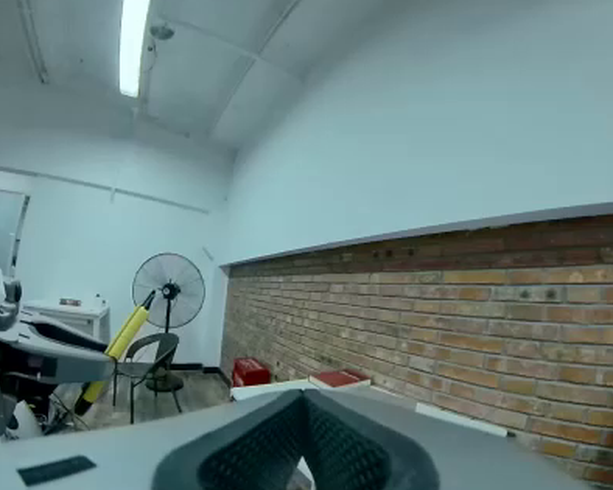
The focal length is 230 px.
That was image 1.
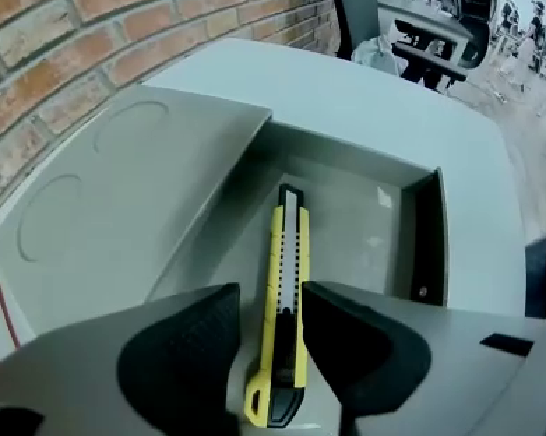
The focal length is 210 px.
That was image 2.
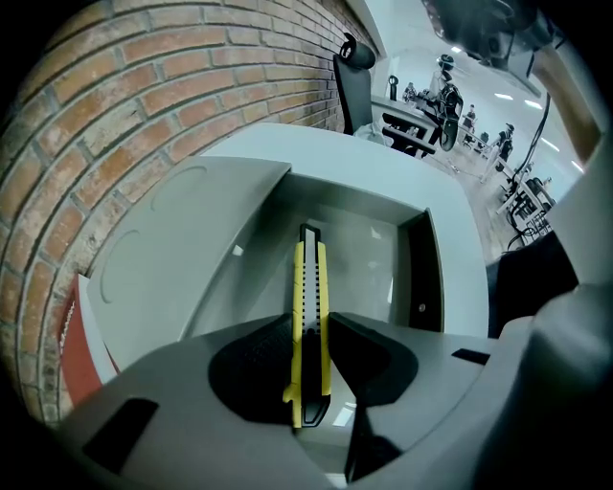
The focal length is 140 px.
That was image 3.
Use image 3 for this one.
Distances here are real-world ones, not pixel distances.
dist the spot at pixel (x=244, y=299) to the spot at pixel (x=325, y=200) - 0.13 metres
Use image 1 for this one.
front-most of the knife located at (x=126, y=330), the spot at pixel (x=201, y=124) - the knife located at (x=126, y=330)
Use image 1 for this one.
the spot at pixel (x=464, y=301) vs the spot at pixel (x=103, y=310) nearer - the spot at pixel (x=464, y=301)
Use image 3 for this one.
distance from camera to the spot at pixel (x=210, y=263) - 0.08 metres
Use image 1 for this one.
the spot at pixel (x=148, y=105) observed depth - 2.38 metres
